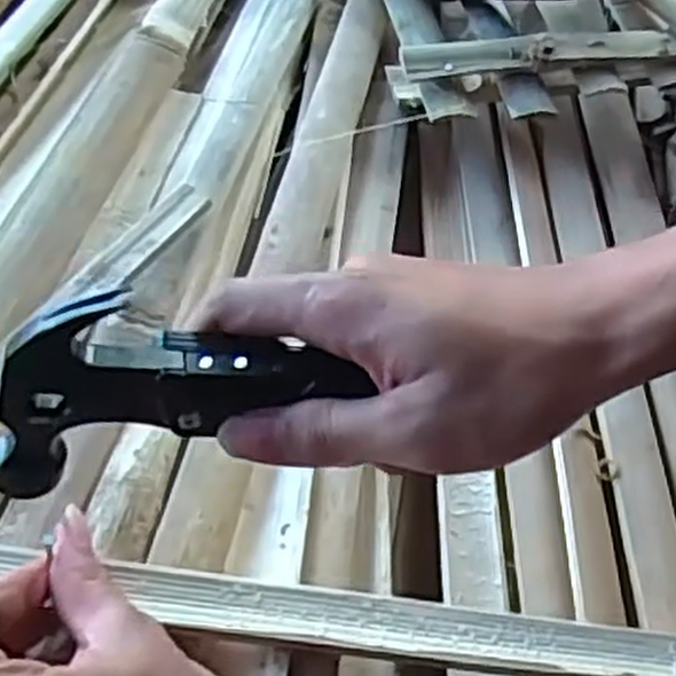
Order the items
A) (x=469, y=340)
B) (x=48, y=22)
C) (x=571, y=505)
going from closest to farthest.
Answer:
(x=469, y=340) < (x=571, y=505) < (x=48, y=22)

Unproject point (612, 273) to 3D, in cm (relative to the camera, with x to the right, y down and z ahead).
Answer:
(8.9, -2.1, 28.8)

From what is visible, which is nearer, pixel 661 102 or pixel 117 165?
pixel 117 165

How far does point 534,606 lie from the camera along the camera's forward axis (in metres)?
0.39

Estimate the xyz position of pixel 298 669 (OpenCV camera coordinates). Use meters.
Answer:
(-0.012, 0.116, 0.356)

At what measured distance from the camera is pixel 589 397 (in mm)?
280

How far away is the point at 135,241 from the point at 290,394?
6.20 inches

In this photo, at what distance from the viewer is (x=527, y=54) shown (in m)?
0.51

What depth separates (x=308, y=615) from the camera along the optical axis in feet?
1.18

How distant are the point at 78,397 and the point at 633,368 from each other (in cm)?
16.7

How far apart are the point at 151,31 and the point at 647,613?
386mm

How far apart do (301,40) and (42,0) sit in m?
0.15

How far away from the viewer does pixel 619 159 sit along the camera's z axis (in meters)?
0.54

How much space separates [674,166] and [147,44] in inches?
12.39

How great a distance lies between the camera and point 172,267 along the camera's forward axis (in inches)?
16.93

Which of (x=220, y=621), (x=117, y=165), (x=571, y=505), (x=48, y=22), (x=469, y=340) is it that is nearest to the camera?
(x=469, y=340)

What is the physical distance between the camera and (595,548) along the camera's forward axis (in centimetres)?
40.0

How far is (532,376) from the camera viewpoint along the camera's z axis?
0.907 feet

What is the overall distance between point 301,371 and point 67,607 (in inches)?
4.35

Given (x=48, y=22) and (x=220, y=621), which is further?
(x=48, y=22)

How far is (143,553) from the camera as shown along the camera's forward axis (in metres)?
0.37

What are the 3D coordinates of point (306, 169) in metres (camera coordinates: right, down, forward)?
(-0.016, -0.087, 0.466)

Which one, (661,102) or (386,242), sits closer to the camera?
(386,242)
